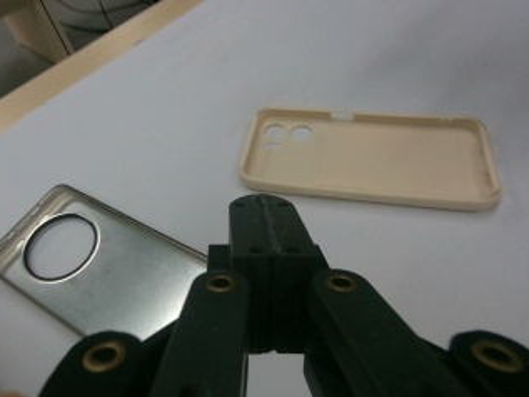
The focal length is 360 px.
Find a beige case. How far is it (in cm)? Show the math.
Position in the image: (372, 157)
Endpoints: (244, 153), (493, 164)
Span in pixels = sqrt((493 - 244)^2 + (164 - 153)^2) = 249 px
Physical span: about 16.9 cm
Distance from the camera = focal length * physical span / span in pixels = 360 * 16.9 / 249 = 24.4 cm
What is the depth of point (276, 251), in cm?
7.6
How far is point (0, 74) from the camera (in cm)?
176.6
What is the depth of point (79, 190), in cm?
28.5
